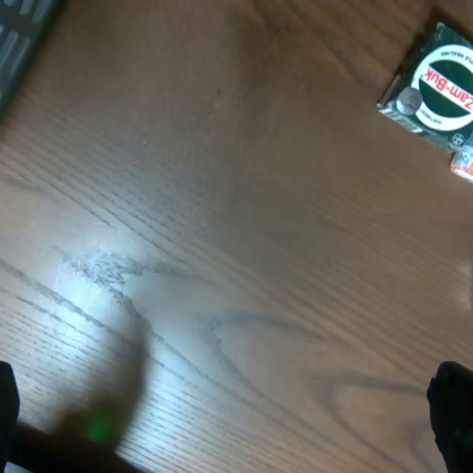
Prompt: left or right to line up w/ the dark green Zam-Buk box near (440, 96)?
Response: right

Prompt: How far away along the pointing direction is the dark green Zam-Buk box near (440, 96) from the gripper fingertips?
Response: 9.1 inches more.

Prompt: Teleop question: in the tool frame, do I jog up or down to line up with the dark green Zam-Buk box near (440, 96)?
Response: It's up.

